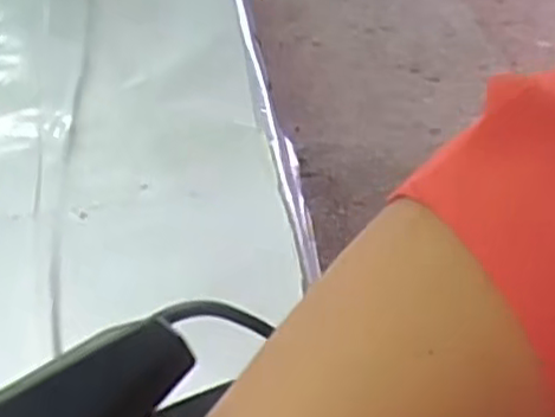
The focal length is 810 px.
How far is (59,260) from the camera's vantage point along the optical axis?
1.241 ft

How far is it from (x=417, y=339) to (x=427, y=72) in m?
0.979

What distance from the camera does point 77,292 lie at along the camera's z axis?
0.367 meters

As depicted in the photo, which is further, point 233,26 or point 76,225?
point 233,26

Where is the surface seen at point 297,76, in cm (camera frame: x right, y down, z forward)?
(2.8, -18.6, 114.6)

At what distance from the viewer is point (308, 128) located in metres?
1.168

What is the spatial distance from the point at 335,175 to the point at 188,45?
0.650m

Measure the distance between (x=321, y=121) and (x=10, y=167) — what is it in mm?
779

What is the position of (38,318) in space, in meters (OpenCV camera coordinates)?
(-0.104, 0.047, 0.347)

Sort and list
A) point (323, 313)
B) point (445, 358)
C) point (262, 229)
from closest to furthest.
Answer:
point (445, 358), point (323, 313), point (262, 229)

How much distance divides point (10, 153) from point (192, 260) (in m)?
0.123

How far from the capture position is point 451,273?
0.215 metres

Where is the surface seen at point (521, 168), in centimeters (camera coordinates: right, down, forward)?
(6.9, -1.1, 23.5)

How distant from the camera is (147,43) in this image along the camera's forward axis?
0.491m

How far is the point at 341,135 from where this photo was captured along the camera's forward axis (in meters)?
1.168

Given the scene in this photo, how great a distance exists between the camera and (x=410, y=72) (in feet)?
3.770

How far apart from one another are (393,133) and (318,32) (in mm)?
176

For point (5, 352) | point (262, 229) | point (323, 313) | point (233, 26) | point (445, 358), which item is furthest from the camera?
point (233, 26)

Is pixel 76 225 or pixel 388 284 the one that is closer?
pixel 388 284

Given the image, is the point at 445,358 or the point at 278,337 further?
the point at 278,337

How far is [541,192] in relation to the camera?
23.3 cm

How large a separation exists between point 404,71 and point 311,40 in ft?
0.449

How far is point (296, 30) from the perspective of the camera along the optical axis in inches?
44.56
